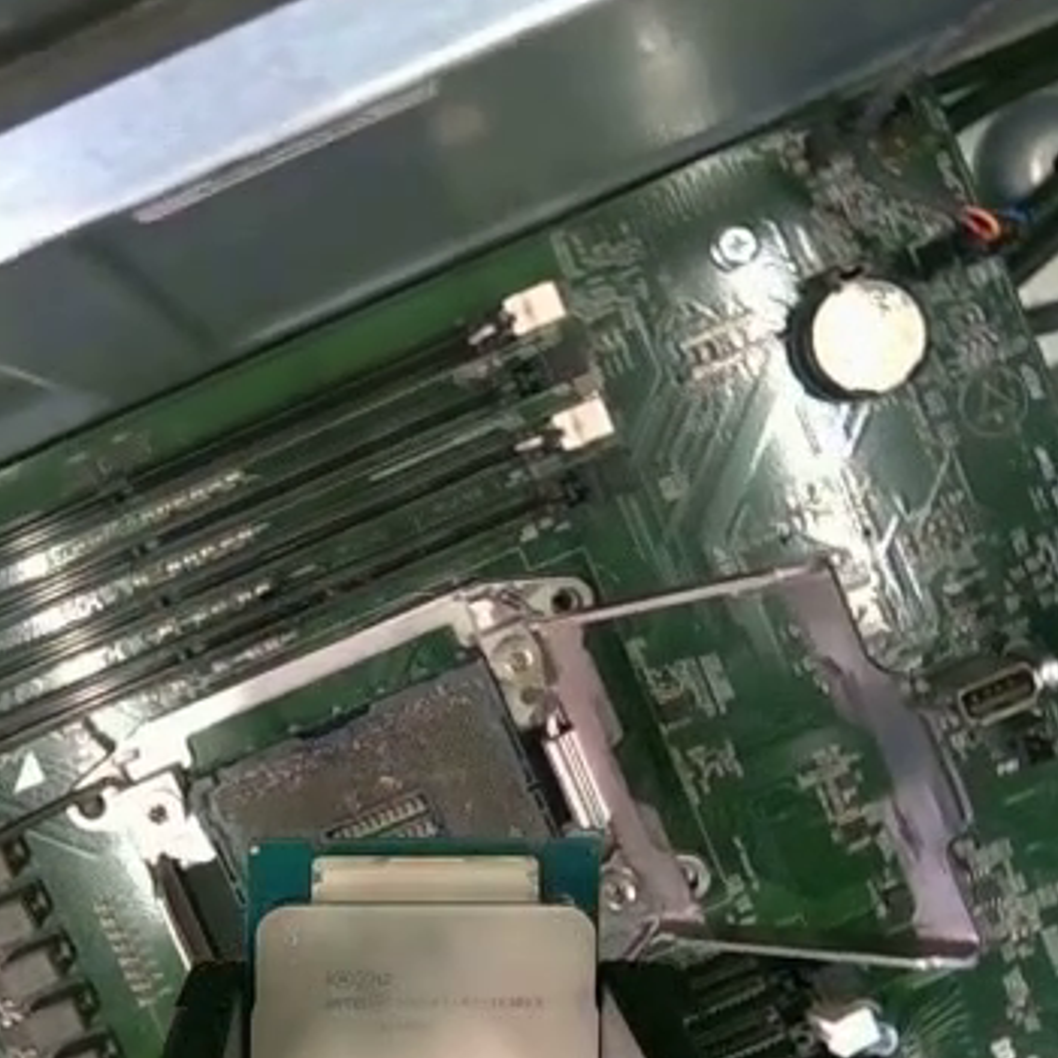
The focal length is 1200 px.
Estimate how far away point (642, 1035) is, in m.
0.129
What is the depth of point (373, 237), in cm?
17.1
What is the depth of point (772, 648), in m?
0.219
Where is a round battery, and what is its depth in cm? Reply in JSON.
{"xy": [860, 327], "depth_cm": 20.9}
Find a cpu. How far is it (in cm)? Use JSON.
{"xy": [424, 1038], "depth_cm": 14.9}
